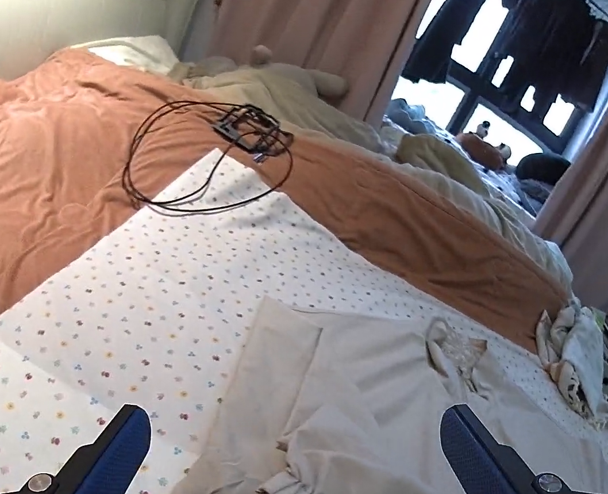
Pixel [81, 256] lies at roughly 39cm from the camera.
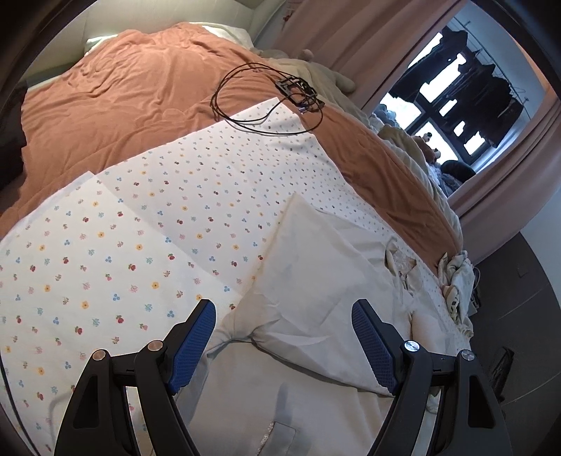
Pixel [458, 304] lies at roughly 58cm from the camera.
